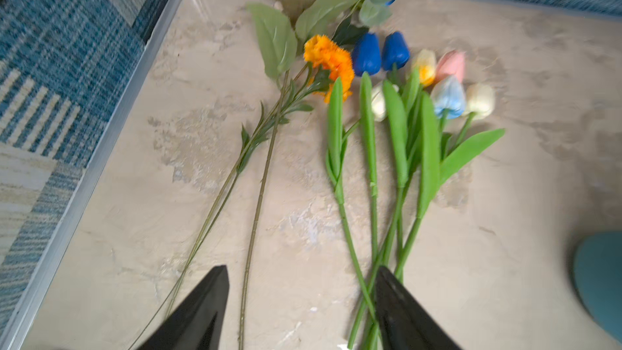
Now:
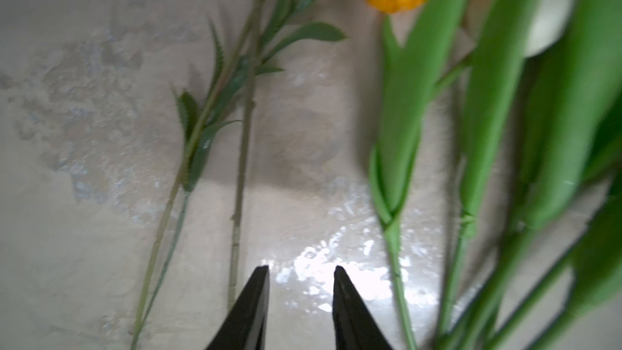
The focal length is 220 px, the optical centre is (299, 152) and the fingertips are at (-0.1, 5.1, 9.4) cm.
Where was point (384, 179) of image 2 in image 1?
[332, 162]
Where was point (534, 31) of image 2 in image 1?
[375, 111]
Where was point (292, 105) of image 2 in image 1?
[292, 137]
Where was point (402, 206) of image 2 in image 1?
[340, 175]
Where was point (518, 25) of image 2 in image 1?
[365, 107]
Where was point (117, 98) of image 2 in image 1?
[210, 132]
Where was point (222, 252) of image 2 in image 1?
[249, 211]
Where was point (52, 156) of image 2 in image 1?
[167, 157]
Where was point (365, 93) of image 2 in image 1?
[324, 133]
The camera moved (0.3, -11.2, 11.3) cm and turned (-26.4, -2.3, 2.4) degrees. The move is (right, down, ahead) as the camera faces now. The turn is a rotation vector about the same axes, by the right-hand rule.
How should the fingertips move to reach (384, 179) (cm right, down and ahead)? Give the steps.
Same point in image 1: (332, 162)
Lens distortion: small
Corrected for the turn = (332, 162) rotated by (26.4, 2.3, -2.4) degrees = (343, 53)
Shift in y = 53 − 179 = -126 px
Pixels from centre = 53 − 152 = -99 px
Depth = (focal length × move down − pixels from centre × move ahead) / shift = (220 × (-11.2) − (-99) × 11.3) / (-126) = (-2464 − (-1118.7)) / (-126) = -1345.3 / (-126) = 10.7 cm
Right of the camera = (x − centre x) × depth / focal length = (384 − 299) × 10.7 / 220 = 4.1 cm
Down from the camera = (y − centre y) × depth / focal length = (179 − 152) × 10.7 / 220 = 1.3 cm
Offset = (right, down, depth) − fingertips = (4.1, 1.3, 10.7) − (-0.1, 5.1, 9.4) = (4.2, -3.8, 1.3) cm
Would closing now pinch that exact spot? no
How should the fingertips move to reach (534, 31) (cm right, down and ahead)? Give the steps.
Same point in image 1: (375, 111)
Lens distortion: small
Corrected for the turn = (375, 111) rotated by (26.4, 2.3, -2.4) degrees = (400, -20)
Shift in x = 400 − 534 = -134 px
Pixels from centre = 400 − 299 = 101 px
Depth = (focal length × move right − pixels from centre × move ahead) / shift = (220 × 0.3 − 101 × 11.3) / (-134) = (66 − 1141.3) / (-134) = -1075.3 / (-134) = 8.0 cm
Right of the camera ≈ 8.6 cm
Down from the camera ≈ -4.1 cm
Offset = (right, down, depth) − fingertips = (8.6, -4.1, 8.0) − (-0.1, 5.1, 9.4) = (8.7, -9.2, -1.4) cm
Would closing now pinch that exact spot? no
